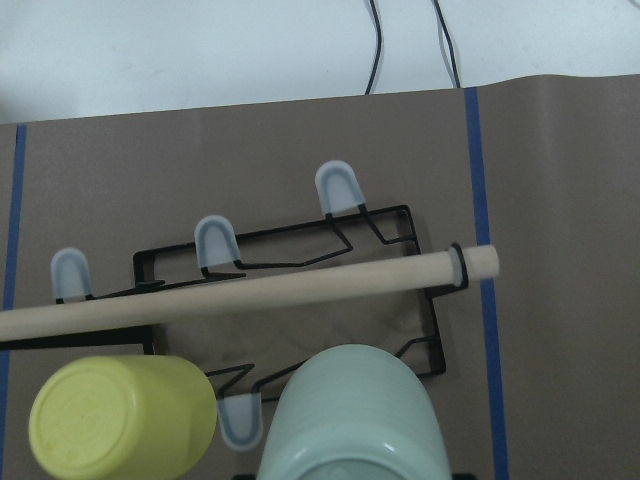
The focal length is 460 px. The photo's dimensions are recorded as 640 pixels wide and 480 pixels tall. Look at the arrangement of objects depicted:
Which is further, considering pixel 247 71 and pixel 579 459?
pixel 247 71

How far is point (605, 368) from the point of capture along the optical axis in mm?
357

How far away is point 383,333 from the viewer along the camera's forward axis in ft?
1.236

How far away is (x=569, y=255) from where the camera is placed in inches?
14.62

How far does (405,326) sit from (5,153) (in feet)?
1.316

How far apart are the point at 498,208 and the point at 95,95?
1.425ft

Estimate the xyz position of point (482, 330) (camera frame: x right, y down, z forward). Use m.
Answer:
(0.130, 0.071, 0.371)

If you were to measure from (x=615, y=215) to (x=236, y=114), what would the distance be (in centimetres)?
33.1

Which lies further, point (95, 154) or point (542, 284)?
point (95, 154)

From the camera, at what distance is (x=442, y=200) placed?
389 millimetres

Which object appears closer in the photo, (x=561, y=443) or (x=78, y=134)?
(x=561, y=443)

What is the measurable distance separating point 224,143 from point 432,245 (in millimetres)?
205

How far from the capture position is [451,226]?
0.385 metres

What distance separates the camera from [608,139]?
1.246 feet

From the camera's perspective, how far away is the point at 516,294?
0.372 meters

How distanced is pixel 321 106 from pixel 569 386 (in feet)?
1.005

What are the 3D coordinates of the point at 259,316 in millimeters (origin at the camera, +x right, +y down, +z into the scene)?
(-51, 63, 390)

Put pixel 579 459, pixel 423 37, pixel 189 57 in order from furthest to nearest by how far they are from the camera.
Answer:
pixel 189 57 → pixel 423 37 → pixel 579 459

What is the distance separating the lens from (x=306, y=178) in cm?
40.5

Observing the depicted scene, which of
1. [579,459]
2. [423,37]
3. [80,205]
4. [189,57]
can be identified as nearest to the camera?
[579,459]

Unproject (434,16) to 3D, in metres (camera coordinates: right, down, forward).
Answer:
(0.119, -0.234, 0.482)

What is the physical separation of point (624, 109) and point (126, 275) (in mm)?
445

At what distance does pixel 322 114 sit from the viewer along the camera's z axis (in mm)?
412
